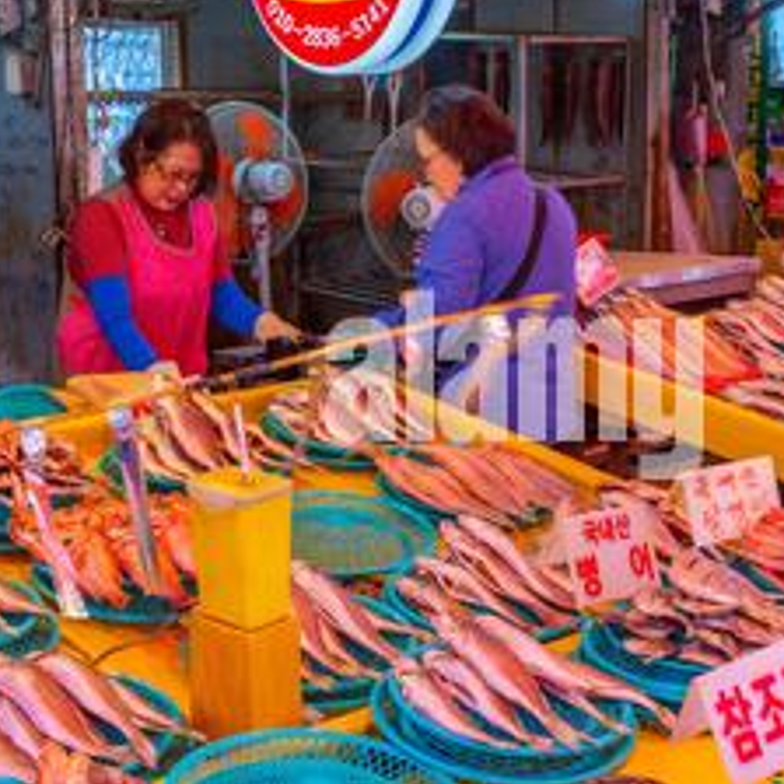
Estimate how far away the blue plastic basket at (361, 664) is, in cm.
297.7
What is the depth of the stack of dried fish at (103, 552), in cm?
337.5
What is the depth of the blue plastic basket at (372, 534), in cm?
377.9
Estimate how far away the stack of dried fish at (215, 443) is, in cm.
406.6
